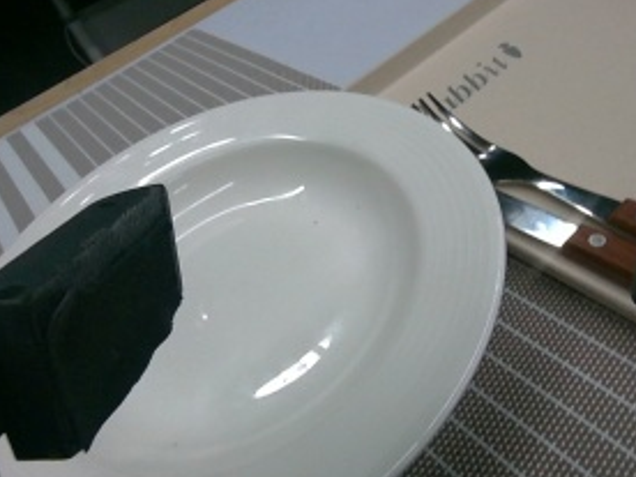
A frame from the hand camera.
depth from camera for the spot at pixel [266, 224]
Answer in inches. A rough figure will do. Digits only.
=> 9
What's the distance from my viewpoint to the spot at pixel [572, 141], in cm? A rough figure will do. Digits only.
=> 21
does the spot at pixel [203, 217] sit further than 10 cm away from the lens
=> yes
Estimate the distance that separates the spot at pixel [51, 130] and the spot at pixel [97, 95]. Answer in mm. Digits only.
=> 44
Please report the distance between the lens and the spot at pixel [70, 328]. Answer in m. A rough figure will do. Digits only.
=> 0.07
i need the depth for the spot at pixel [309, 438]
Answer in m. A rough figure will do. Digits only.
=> 0.14
